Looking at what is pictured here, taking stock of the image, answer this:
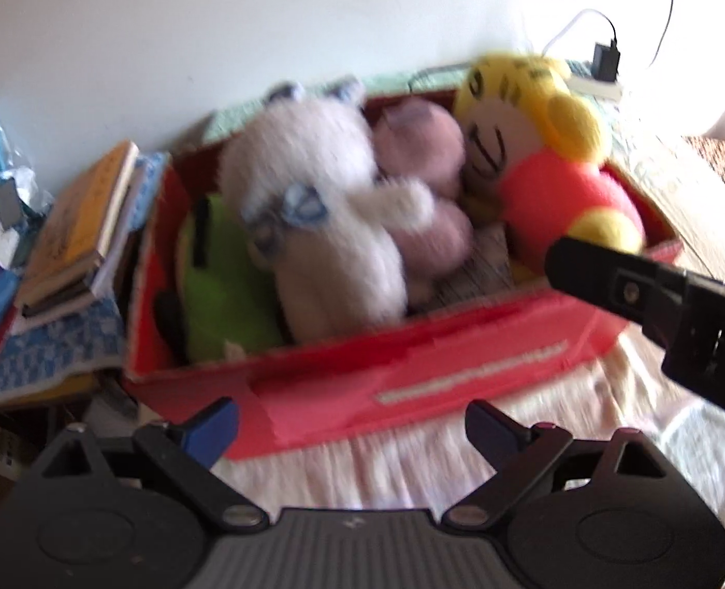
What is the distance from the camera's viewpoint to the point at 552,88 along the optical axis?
0.180 metres

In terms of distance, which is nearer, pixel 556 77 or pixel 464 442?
pixel 556 77

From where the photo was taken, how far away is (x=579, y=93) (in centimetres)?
51.9

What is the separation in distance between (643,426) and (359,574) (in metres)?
0.283

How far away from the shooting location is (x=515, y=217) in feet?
0.730

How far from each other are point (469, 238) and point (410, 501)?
164 mm

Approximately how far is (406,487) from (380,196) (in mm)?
178

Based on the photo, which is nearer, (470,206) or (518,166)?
(518,166)

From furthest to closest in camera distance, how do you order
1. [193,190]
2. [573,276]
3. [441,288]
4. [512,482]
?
[193,190] > [441,288] > [573,276] > [512,482]

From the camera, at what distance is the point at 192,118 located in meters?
0.592

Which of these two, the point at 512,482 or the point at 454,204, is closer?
the point at 512,482

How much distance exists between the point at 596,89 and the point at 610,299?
0.640 m

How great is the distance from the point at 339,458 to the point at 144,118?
0.657 meters

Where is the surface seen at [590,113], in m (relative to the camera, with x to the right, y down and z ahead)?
(0.124, -0.099, 0.166)

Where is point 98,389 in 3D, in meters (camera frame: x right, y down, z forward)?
(-0.277, 0.097, 0.325)

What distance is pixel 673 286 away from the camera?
6.2 cm

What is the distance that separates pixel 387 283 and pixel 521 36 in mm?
680

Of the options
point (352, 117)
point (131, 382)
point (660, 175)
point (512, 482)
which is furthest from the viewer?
point (660, 175)

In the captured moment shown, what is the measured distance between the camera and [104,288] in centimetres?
36.5

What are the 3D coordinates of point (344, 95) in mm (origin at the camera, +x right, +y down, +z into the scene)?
(-11, -119, 208)

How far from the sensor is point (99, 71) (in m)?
0.464

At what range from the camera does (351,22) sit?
51.5 centimetres

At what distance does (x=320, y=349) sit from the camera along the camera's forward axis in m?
0.147
